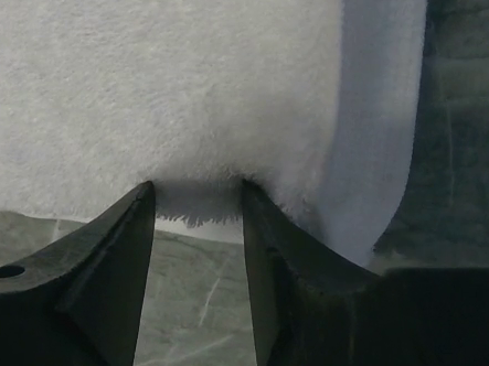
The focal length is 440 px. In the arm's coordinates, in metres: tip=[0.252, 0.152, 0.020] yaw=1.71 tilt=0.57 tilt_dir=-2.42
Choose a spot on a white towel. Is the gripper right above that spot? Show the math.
White towel: pixel (70, 41)
Spot straight below the gripper: (203, 186)
Error right in the image ≈ -0.050 m
Error up in the image ≈ 0.048 m
Image right, in the arm's axes = (cos(yaw), sin(yaw)) = (cos(1.71), sin(1.71)) = (-0.139, 0.990)
Image up, in the arm's axes = (-sin(yaw), cos(yaw)) = (-0.990, -0.139)
Move = error right × image right + error up × image up = -0.050 × (-0.139, 0.990) + 0.048 × (-0.990, -0.139) = (-0.041, -0.056) m
Target = tip + move = (0.252, 0.152) + (-0.041, -0.056) = (0.211, 0.096) m
Distance to move = √((-0.041)² + (-0.056)²) = 0.069 m
Lined up (within 0.02 m)? 0.069 ≥ 0.02, so no
